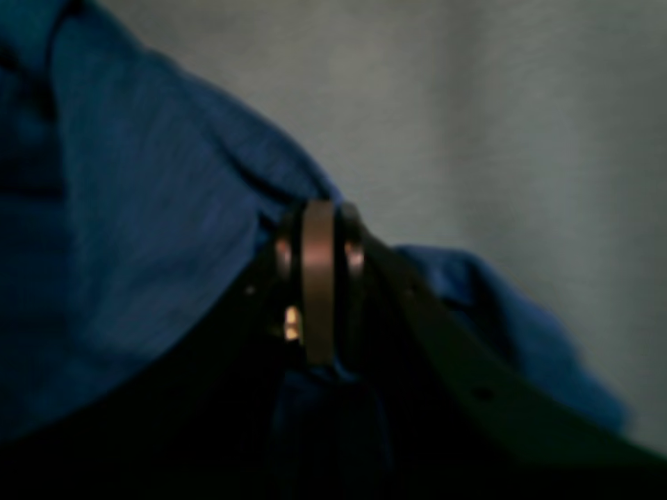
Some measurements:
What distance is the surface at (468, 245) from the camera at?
I'd estimate 0.126 m.

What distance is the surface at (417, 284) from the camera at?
I'd estimate 0.085 m.

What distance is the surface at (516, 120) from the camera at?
I'd estimate 0.125 m.

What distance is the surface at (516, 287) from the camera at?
I'd estimate 0.119 m.

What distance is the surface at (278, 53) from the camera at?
I'd estimate 0.159 m.

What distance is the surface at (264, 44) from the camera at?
I'd estimate 0.162 m.

